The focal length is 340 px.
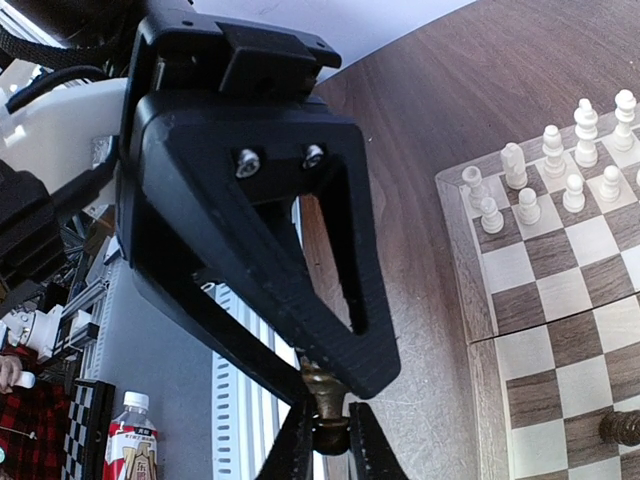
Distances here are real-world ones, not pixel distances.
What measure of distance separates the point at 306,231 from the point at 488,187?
0.193 meters

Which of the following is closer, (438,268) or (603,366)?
(603,366)

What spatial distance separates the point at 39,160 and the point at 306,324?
8.9 centimetres

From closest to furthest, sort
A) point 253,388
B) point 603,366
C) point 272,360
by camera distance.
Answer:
point 272,360 → point 603,366 → point 253,388

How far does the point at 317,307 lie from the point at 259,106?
0.174 ft

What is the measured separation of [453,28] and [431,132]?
0.219 metres

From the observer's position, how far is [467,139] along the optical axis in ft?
0.978

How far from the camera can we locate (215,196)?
0.068 m

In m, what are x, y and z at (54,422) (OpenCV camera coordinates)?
(-0.807, 0.553, 0.681)

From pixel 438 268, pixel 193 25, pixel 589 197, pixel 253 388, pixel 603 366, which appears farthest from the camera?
pixel 253 388

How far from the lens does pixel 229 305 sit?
1.201 feet

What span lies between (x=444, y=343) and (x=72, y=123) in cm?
24.2

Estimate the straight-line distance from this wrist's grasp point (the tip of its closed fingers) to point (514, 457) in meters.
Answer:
0.133

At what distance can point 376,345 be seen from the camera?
0.276 feet

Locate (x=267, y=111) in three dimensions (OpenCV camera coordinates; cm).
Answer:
(-1.5, -3.3, 8.4)

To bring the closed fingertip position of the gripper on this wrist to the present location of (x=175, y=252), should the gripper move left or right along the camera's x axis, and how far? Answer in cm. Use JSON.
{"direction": "left", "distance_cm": 4.9}

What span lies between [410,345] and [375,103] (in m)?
0.302

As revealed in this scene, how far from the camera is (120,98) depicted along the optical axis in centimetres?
8.0

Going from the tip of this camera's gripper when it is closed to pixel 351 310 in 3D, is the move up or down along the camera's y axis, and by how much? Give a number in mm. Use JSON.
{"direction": "up", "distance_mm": 35}

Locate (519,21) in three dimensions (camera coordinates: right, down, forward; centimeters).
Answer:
(25.7, -28.5, 33.4)

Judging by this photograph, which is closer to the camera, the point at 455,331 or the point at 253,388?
the point at 455,331

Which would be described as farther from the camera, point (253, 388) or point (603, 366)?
point (253, 388)

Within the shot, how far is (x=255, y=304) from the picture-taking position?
74 millimetres

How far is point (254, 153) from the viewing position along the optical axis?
3.13 inches

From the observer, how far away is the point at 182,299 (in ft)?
0.308

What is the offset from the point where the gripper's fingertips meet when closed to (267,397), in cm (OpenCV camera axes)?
(-5.3, 9.0, 18.8)

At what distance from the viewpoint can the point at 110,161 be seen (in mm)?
88
